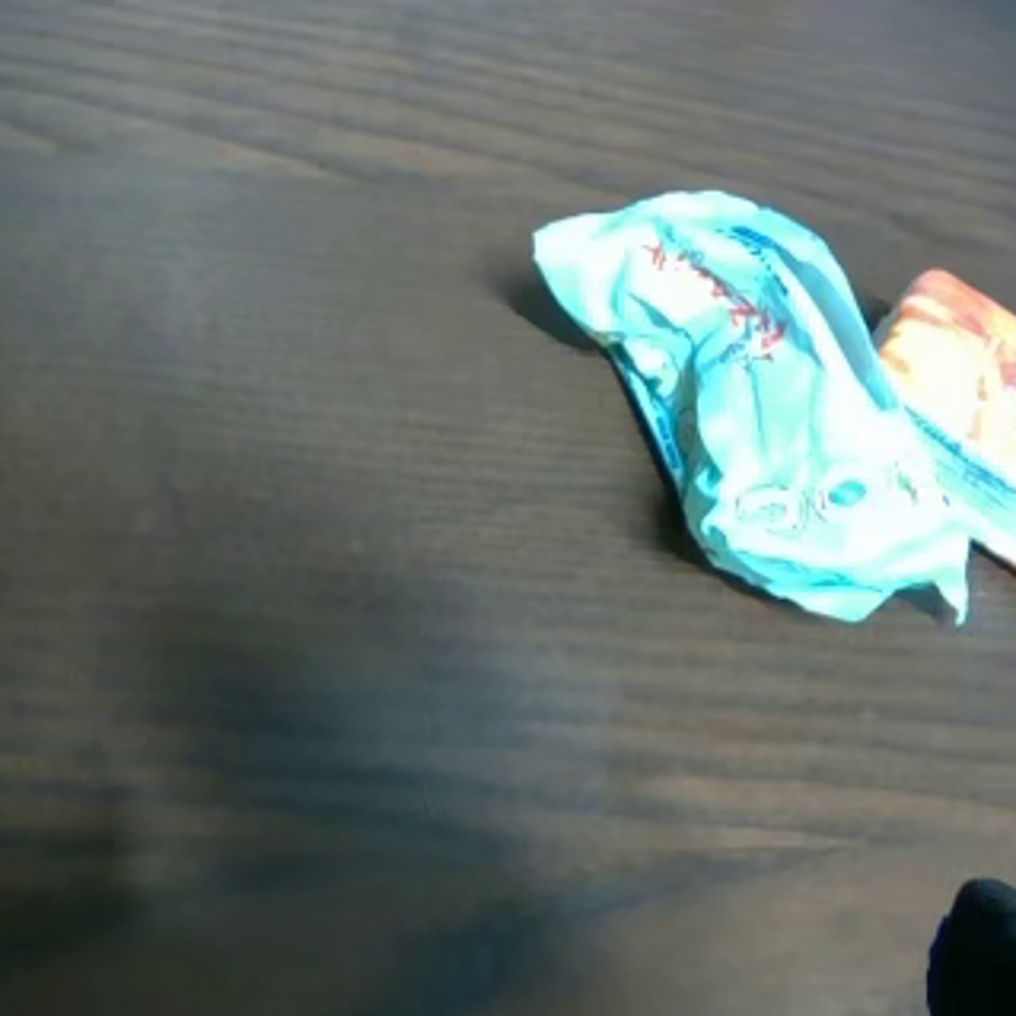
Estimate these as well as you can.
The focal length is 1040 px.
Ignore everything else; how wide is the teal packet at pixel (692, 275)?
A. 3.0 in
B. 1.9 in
B. 1.9 in
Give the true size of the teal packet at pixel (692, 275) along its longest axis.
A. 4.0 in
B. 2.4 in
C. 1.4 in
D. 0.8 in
A. 4.0 in
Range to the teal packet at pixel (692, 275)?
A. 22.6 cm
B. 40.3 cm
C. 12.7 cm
A. 22.6 cm
